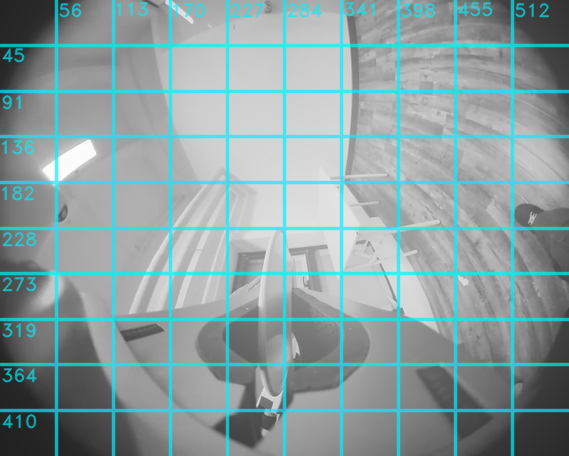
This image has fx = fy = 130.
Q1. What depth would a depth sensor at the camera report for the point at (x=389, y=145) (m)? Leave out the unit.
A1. 1.01

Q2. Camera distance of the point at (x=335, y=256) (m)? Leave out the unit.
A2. 1.00

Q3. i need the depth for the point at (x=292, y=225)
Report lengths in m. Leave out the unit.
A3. 1.51

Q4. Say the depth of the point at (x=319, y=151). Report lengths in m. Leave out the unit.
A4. 1.73

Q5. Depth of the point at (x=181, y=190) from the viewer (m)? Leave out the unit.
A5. 2.09

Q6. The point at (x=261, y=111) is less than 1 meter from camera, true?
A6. No.

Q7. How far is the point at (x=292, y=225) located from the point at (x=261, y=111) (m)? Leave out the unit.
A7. 1.44

